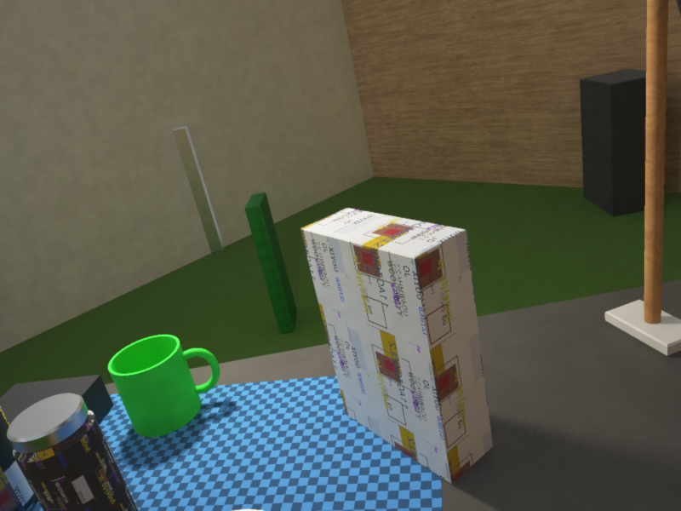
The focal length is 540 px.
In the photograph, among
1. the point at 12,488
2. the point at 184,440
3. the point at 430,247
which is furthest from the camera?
the point at 184,440

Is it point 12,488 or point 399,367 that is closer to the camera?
point 399,367

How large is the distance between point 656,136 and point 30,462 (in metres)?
0.639

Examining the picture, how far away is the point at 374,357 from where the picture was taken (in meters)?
0.510

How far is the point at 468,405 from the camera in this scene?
48.4 centimetres

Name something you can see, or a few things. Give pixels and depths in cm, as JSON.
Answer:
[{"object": "jar", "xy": [67, 457], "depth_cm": 43.5}, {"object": "mug", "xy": [161, 385], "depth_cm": 62.5}, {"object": "box", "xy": [403, 333], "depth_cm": 45.6}]

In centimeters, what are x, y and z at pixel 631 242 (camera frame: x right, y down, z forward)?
(117.8, -5.3, 219.7)

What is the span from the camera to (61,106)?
2.491m

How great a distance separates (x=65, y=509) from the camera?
0.446m

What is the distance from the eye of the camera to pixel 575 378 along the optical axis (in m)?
0.589

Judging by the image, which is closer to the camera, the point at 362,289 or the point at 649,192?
the point at 362,289

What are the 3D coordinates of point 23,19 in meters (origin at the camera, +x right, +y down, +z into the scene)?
(-1.368, -1.019, 2.340)

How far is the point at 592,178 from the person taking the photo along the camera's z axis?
2.600 m

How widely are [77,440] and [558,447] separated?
42.3 cm

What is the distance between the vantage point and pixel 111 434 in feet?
2.183

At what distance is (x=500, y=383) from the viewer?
1.987 ft

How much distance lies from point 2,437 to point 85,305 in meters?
2.335

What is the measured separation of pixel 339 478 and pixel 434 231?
0.260m
